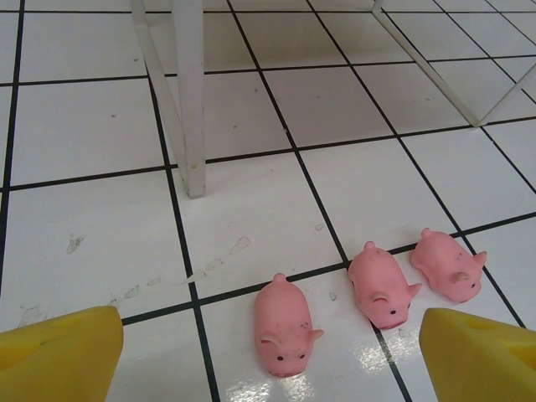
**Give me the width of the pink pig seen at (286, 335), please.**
32 mm

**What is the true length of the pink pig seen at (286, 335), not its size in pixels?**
45 mm

